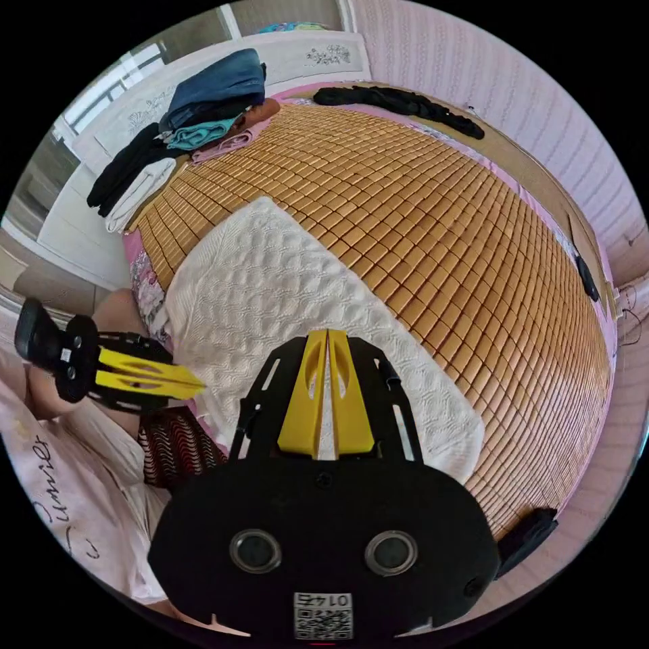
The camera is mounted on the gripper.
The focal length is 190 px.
**Question:** For this photo, is the bamboo mat seen at x=440, y=223 or the spot at x=272, y=413 closer to the camera?
**Answer:** Checking the bamboo mat seen at x=440, y=223 against the spot at x=272, y=413, the one with less depth is the spot at x=272, y=413.

**Question:** For this photo, is the cardigan seen at x=291, y=297 or the spot at x=362, y=367 closer to the camera?
**Answer:** Checking the cardigan seen at x=291, y=297 against the spot at x=362, y=367, the one with less depth is the spot at x=362, y=367.

**Question:** For this photo, is the spot at x=215, y=394 or the spot at x=454, y=233 closer to the camera?
**Answer:** Checking the spot at x=215, y=394 against the spot at x=454, y=233, the one with less depth is the spot at x=215, y=394.

**Question:** Guess how far the spot at x=184, y=320 is from the lens. [mm]
**Answer:** The range from the camera to the spot at x=184, y=320 is 233 millimetres.

